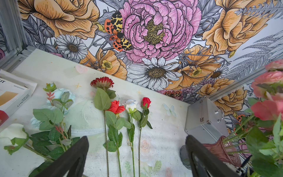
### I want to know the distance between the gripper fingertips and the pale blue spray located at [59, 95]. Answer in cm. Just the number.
34.3

